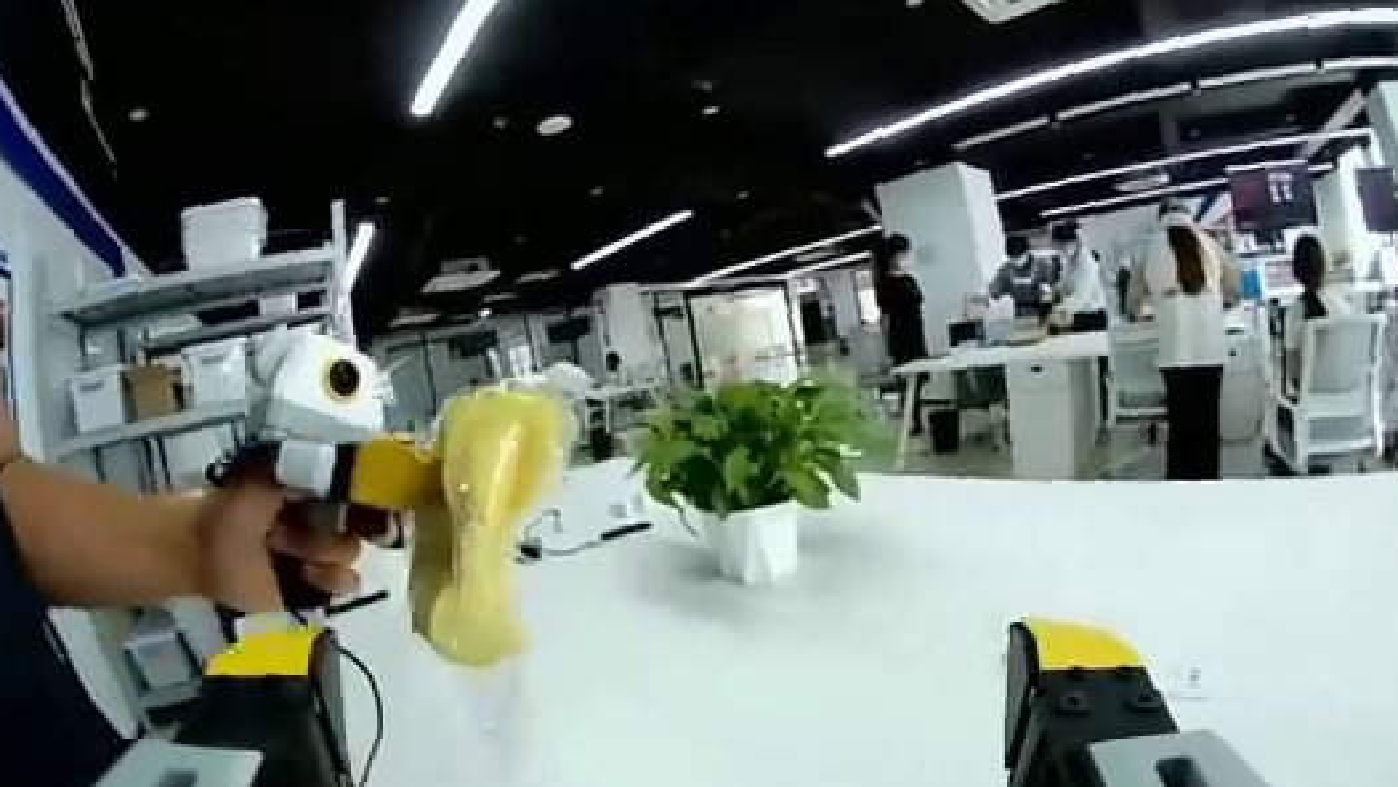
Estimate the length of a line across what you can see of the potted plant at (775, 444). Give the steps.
Physical size: about 29.4 cm
Edge pixels: (698, 515), (840, 386)
Apparent size = sqrt((840 - 698)^2 + (515 - 386)^2) = 192 px
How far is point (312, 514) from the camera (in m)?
0.244
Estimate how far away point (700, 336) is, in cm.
590.3
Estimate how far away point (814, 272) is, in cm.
596.9
